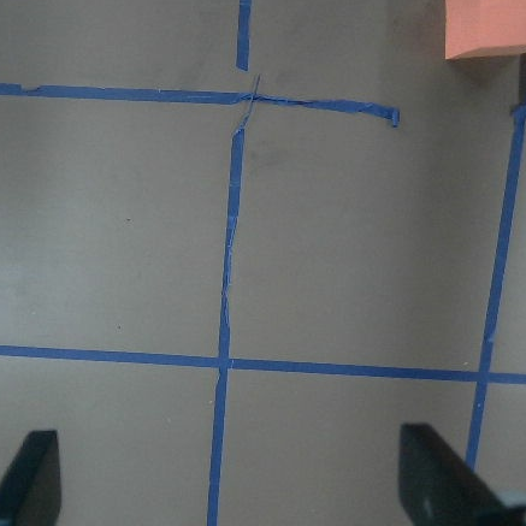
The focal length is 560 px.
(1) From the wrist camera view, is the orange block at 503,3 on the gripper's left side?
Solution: No
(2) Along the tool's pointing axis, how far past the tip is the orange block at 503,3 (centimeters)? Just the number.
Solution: 27
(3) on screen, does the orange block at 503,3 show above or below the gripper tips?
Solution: Above
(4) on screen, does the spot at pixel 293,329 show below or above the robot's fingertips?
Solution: Above
